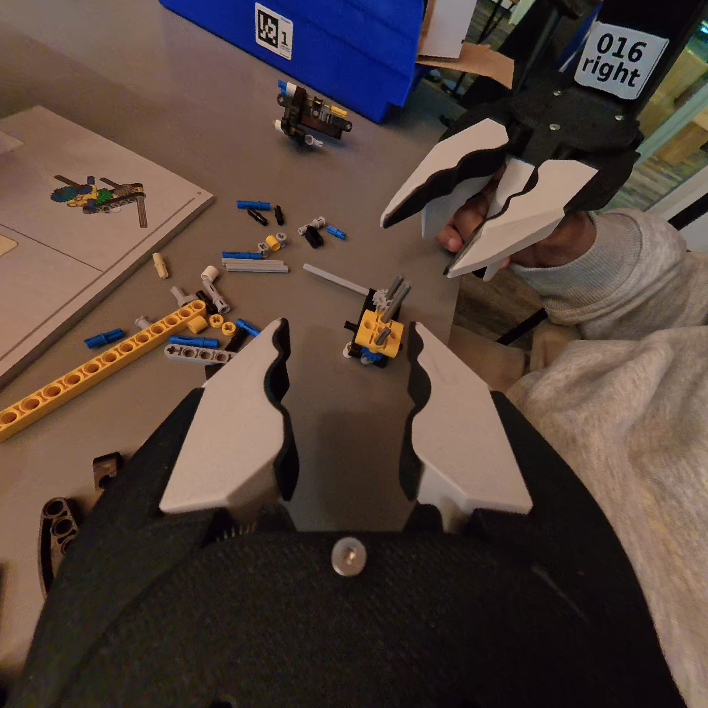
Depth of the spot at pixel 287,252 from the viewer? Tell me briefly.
Maybe 21.7 cm.
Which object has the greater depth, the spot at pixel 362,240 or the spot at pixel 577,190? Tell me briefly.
I think the spot at pixel 362,240.
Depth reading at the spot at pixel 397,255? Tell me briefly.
It's roughly 25.2 cm from the lens.
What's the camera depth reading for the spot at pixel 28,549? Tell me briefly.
Approximately 11.1 cm.
